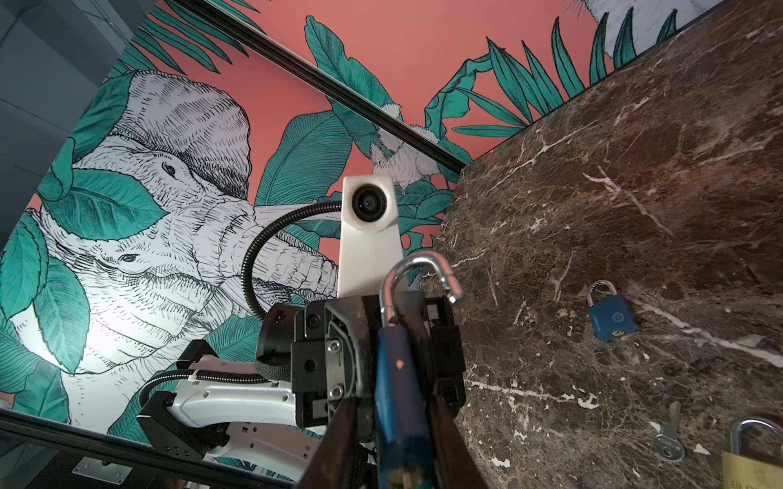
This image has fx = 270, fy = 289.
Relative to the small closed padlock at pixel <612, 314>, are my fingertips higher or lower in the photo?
In the photo, the fingertips appear lower than the small closed padlock at pixel <612, 314>.
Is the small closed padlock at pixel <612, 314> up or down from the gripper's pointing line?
Shift down.
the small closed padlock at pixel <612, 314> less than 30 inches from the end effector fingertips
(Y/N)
Y
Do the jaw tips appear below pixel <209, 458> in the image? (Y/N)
N.
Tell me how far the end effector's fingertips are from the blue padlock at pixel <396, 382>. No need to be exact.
Approximately 1 inch.
